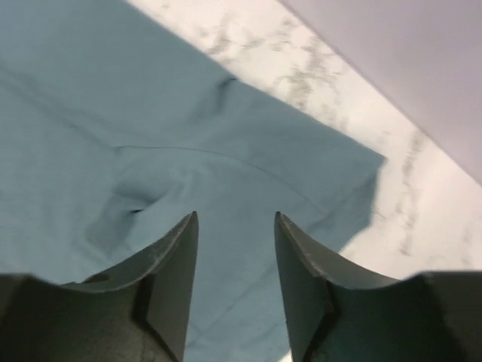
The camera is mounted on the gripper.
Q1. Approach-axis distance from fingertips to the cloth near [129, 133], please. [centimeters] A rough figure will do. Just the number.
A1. 16

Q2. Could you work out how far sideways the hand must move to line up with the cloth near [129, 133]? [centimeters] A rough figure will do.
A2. 11 to the left

